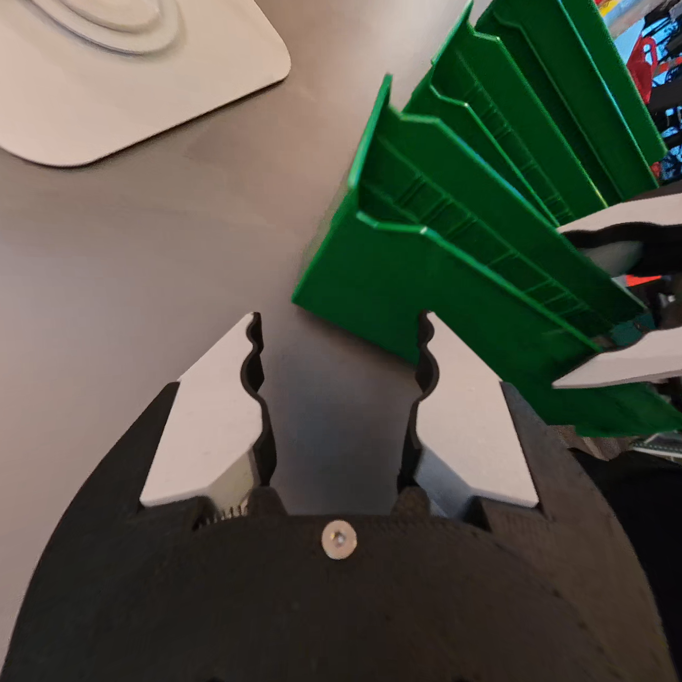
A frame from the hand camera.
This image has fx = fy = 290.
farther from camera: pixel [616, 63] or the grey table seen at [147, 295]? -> pixel [616, 63]
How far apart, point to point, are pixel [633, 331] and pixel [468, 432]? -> 29.6 cm
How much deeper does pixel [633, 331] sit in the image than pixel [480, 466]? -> 19.2 cm
